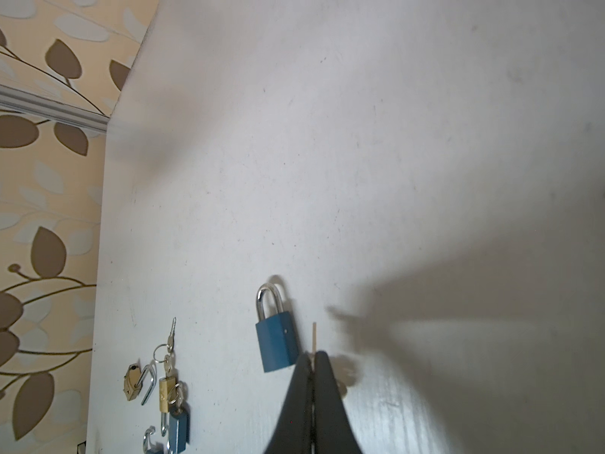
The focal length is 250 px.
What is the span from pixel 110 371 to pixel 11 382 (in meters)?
0.306

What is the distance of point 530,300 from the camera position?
2.76 inches

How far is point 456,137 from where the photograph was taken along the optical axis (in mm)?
85

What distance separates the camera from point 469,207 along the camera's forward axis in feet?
0.268

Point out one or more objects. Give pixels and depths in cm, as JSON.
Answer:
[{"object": "closed blue padlock", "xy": [275, 345], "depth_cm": 13.3}, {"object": "key", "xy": [314, 334], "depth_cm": 12.2}]

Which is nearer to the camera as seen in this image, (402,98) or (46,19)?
(402,98)

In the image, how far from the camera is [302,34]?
147mm

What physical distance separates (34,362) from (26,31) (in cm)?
61.2

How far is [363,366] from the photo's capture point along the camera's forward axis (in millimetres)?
107

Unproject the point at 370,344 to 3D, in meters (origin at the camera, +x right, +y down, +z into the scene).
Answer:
(0.029, 0.045, 0.106)

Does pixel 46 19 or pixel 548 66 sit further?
pixel 46 19

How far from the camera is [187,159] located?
0.264m

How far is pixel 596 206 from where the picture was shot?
2.42 inches

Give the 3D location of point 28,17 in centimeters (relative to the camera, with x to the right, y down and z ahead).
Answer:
(-46.3, -33.2, 44.6)

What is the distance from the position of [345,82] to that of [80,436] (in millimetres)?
878

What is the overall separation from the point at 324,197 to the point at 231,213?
91 mm

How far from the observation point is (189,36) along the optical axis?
287 millimetres

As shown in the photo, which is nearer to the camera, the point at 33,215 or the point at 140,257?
the point at 140,257
